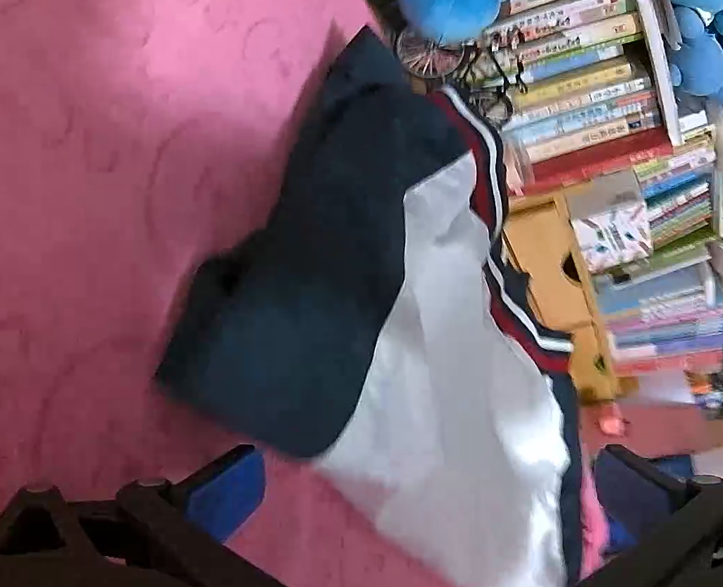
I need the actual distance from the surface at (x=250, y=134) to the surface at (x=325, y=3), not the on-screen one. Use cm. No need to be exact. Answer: 16 centimetres
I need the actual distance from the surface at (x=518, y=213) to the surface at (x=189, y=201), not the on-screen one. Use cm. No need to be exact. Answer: 47 centimetres
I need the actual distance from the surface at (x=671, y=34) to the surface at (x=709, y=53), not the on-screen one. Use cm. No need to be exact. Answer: 6 centimetres
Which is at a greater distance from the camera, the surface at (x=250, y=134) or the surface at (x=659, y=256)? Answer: the surface at (x=659, y=256)
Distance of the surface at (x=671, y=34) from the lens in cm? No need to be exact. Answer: 41 centimetres
